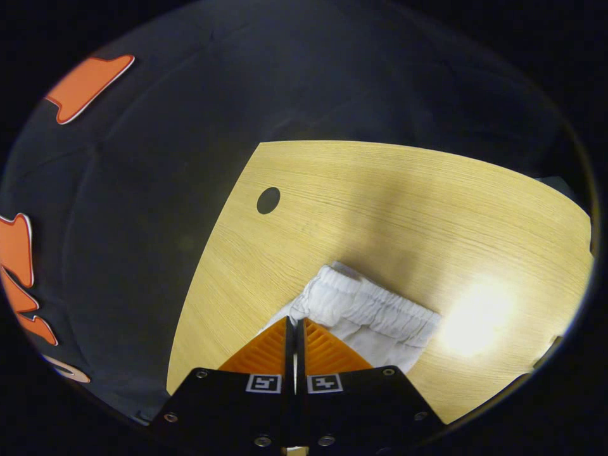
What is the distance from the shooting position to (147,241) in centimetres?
32.1

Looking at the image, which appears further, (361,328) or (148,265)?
(148,265)

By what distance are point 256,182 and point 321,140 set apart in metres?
0.16

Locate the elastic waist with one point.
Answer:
(366, 307)

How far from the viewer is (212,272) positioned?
37.4 cm

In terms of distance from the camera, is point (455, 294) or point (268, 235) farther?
point (268, 235)

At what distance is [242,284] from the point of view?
318 mm

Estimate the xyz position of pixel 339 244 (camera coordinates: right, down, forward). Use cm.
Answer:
(4.5, 2.3, 25.6)

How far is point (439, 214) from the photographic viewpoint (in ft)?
0.65

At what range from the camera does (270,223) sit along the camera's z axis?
33.4cm

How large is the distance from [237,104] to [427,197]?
0.42 m

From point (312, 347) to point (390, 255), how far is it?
0.16 metres

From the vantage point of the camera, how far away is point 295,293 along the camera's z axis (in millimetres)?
260

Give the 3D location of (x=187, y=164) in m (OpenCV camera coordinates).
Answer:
(-0.228, -0.146, 0.337)

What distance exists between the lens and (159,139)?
26.4 cm

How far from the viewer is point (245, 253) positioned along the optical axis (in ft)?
1.12

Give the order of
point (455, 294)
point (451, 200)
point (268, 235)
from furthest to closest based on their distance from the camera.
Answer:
point (268, 235) > point (451, 200) > point (455, 294)

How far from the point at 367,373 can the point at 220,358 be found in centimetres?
35.5
